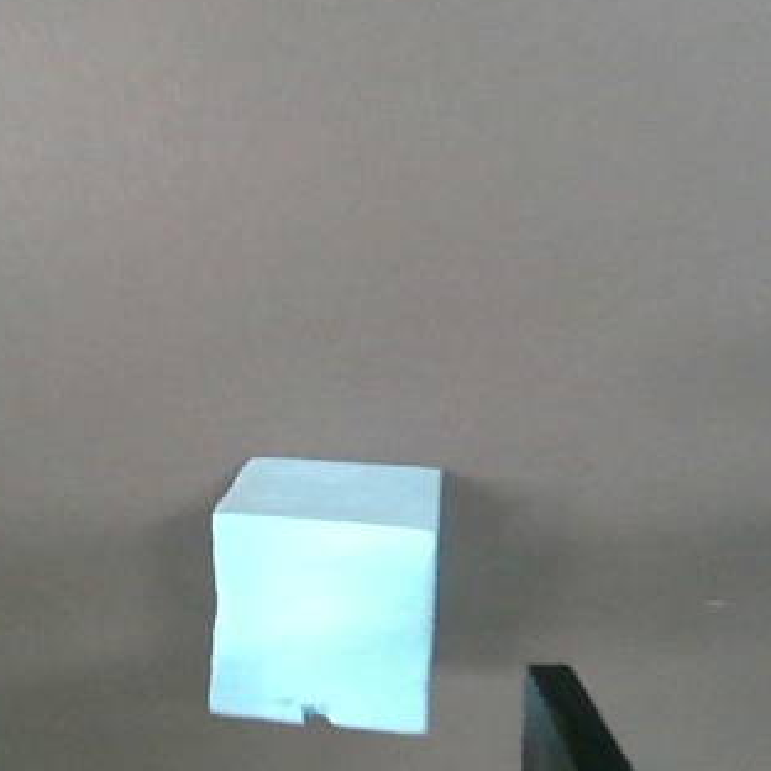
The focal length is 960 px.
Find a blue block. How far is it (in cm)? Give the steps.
Location: (322, 542)
Endpoints: (216, 588), (433, 601)
Span in pixels = sqrt((433 - 216)^2 + (601 - 588)^2) = 217 px
Physical span: about 5.8 cm
Distance = focal length * physical span / span in pixels = 960 * 5.8 / 217 = 25.7 cm
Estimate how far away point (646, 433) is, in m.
0.297
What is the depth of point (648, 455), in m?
0.297
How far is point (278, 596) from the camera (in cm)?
25.6
